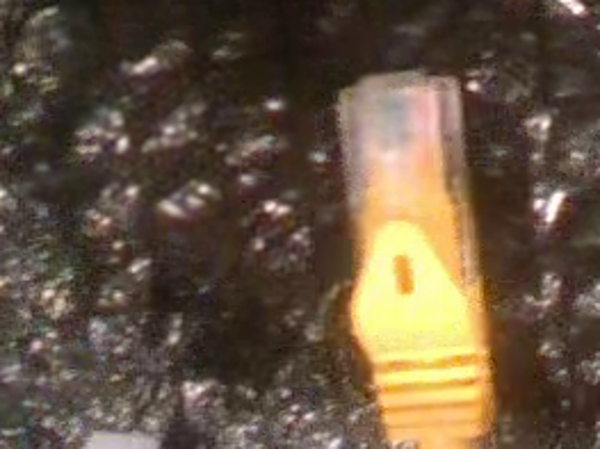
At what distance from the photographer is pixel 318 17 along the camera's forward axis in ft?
0.445

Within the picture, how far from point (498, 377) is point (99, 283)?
0.045m

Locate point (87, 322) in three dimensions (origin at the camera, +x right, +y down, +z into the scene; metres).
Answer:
(-0.023, 0.011, 0.154)

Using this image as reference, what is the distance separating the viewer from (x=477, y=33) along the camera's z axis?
0.136 m

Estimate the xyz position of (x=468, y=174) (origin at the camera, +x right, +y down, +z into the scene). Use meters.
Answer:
(0.018, -0.005, 0.144)

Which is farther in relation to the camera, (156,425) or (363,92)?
(156,425)

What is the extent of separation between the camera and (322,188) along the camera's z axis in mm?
145

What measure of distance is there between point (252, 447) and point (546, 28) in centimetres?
6.0

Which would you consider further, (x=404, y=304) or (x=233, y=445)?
(x=233, y=445)

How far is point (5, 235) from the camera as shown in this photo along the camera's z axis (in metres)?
0.149

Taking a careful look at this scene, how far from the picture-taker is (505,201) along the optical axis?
14.5 cm

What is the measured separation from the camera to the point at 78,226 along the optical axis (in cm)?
14.8

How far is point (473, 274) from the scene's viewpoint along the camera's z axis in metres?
0.146

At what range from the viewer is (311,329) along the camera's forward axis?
15.4cm

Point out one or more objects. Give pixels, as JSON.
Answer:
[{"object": "cable", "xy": [411, 306]}]
